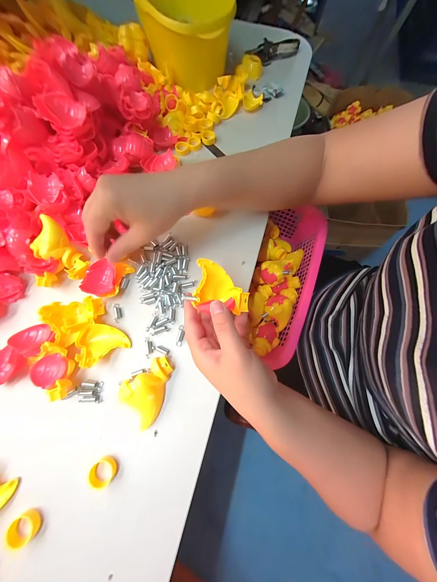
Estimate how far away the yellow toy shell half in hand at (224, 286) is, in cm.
23.7
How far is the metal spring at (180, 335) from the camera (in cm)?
26.8
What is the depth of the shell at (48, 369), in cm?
24.0
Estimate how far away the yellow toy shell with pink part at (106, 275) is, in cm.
27.9
